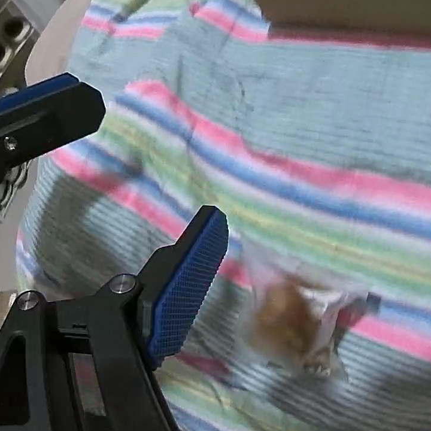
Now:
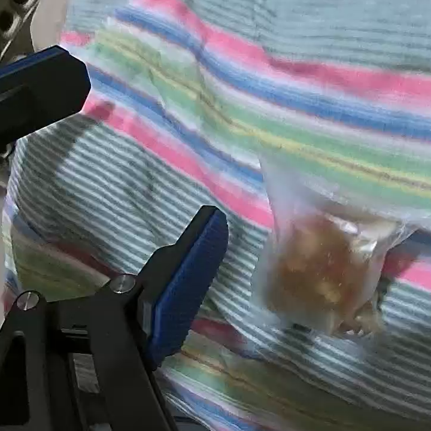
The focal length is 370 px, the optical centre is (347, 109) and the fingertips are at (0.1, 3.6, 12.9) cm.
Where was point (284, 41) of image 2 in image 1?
[259, 134]
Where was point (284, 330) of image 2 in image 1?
[260, 365]
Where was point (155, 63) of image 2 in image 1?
[152, 148]
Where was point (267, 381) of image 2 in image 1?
[247, 405]
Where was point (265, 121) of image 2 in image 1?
[244, 200]
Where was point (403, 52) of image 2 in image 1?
[353, 154]
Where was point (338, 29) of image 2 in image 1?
[303, 129]
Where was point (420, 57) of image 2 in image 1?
[367, 159]
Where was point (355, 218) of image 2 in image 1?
[312, 287]
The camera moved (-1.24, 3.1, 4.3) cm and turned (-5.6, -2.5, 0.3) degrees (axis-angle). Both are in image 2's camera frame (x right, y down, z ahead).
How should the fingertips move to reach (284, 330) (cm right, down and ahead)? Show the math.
In image 1: (260, 365)
Lens distortion: too large to triangulate
Depth by eye ~ 15.0 cm
Right of the camera ~ -3.0 cm
Down from the camera ~ 10.4 cm
From the fingertips = (right, down, depth) - fingertips = (-3.0, 10.4, 15.0) - (0.1, 3.6, 12.9) = (-3.1, 6.8, 2.1) cm
Between the fingers? no
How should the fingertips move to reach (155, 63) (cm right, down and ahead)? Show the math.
In image 1: (152, 148)
Lens distortion: too large to triangulate
Depth by eye ~ 19.3 cm
Right of the camera ~ -11.1 cm
Down from the camera ~ -2.7 cm
From the fingertips = (right, down, depth) - fingertips = (-11.1, -2.7, 19.3) - (0.1, 3.6, 12.9) = (-11.2, -6.3, 6.4) cm
Between the fingers? no
